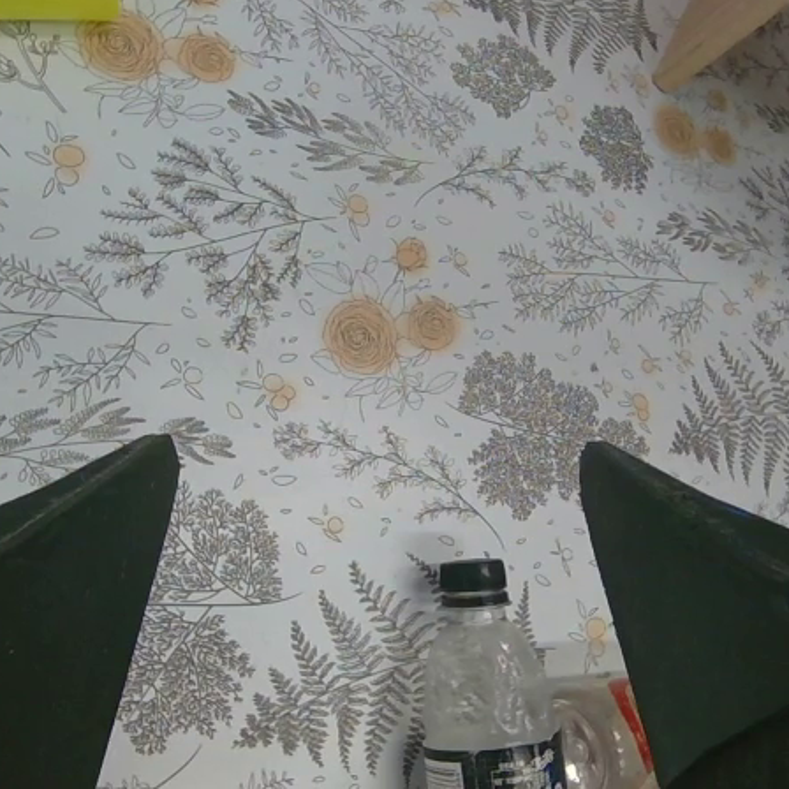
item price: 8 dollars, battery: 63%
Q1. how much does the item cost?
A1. the item costs 8 dollars.

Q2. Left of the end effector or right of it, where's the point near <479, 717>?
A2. right

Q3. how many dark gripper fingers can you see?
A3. two

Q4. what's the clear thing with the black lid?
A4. a plastic bottle

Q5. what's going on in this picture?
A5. a gripper's two dark fingers are over a white surface printed with plants and orange flowers, with a clear plastic bottle near the bottom edge.

